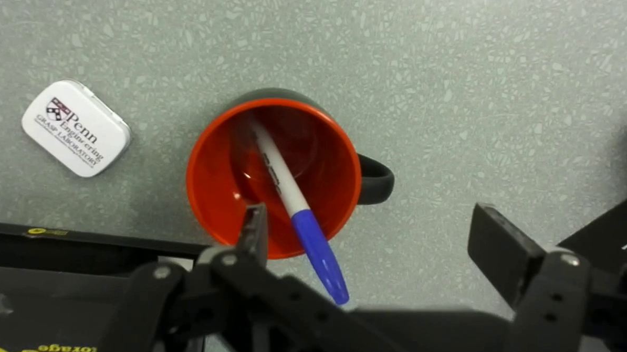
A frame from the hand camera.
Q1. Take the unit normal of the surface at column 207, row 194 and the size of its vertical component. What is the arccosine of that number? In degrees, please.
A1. 86

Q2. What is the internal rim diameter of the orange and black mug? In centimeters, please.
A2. 8.4

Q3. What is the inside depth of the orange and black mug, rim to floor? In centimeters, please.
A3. 7.9

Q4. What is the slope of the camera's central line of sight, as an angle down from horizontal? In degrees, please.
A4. 68

